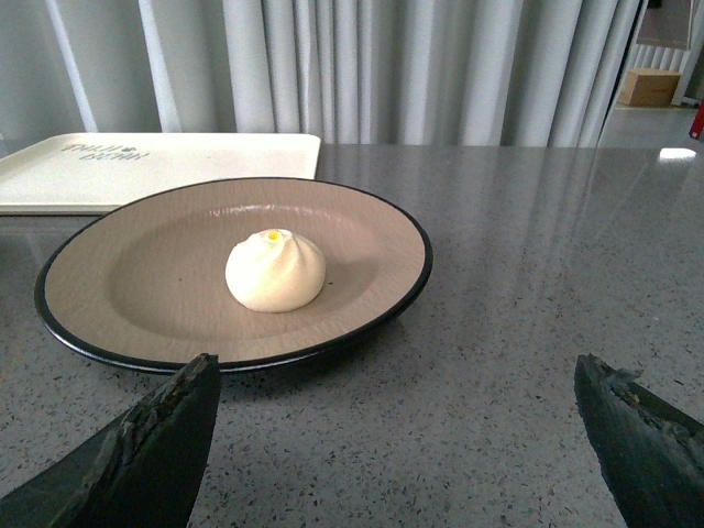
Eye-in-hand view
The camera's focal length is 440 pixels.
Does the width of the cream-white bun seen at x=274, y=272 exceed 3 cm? Yep.
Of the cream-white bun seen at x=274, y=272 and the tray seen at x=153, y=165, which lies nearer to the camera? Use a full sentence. In the depth comparison of the cream-white bun seen at x=274, y=272 and the tray seen at x=153, y=165, the closer one is the cream-white bun.
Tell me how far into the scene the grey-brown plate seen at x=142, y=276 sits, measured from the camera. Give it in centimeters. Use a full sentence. The camera is separated from the grey-brown plate seen at x=142, y=276 by 27.1 cm.
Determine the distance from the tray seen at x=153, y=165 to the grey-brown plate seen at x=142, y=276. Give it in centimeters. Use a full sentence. Measured point to point, the tray seen at x=153, y=165 and the grey-brown plate seen at x=142, y=276 are 34.0 cm apart.
